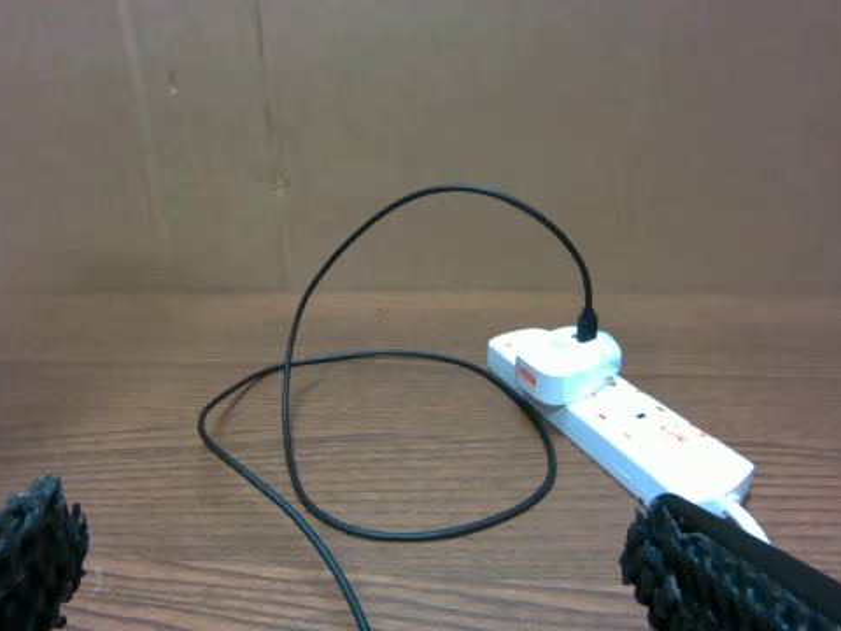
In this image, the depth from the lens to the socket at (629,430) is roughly 35 centimetres.
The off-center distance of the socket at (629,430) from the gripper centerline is 16 centimetres to the right.
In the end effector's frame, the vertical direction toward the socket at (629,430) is down.
